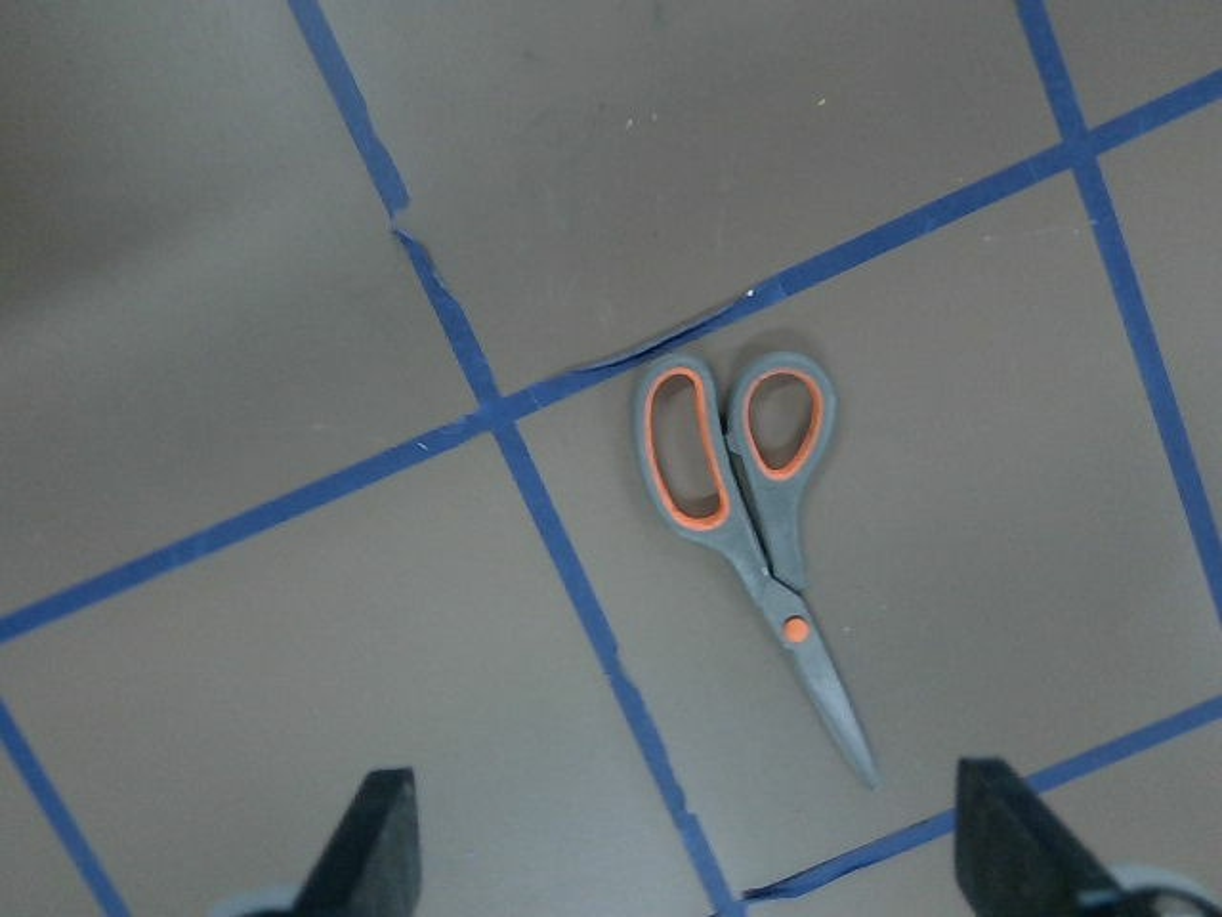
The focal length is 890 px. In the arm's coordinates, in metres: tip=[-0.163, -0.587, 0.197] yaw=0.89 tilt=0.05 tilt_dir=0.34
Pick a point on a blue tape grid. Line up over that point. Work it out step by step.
Blue tape grid: at (1079, 148)
Spot straight below the gripper: (628, 544)
Gap right in the picture ≈ 0.170 m
Gap up in the picture ≈ 0.148 m
Picture right, in the arm's axes = (cos(yaw), sin(yaw)) = (cos(0.89), sin(0.89)) = (0.629, 0.777)
Picture up, in the arm's axes = (-sin(yaw), cos(yaw)) = (-0.777, 0.629)
Move = gap right * picture right + gap up * picture up = 0.170 * (0.629, 0.777) + 0.148 * (-0.777, 0.629) = (-0.008, 0.225) m
Target = tip + move = (-0.163, -0.587) + (-0.008, 0.225) = (-0.171, -0.362) m
Length of the move = sqrt((-0.008)^2 + 0.225^2) = 0.225 m
Lined up before moving (within 0.02 m)? 0.225 >= 0.02, so no
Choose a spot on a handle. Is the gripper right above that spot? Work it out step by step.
Handle: at (778, 486)
Spot straight below the gripper: (628, 544)
Gap right in the picture ≈ 0.057 m
Gap up in the picture ≈ 0.024 m
Picture right, in the arm's axes = (cos(yaw), sin(yaw)) = (cos(0.89), sin(0.89)) = (0.629, 0.777)
Picture up, in the arm's axes = (-sin(yaw), cos(yaw)) = (-0.777, 0.629)
Move = gap right * picture right + gap up * picture up = 0.057 * (0.629, 0.777) + 0.024 * (-0.777, 0.629) = (0.017, 0.059) m
Target = tip + move = (-0.163, -0.587) + (0.017, 0.059) = (-0.146, -0.528) m
Length of the move = sqrt(0.017^2 + 0.059^2) = 0.061 m
Lined up (within 0.02 m)? 0.061 >= 0.02, so no
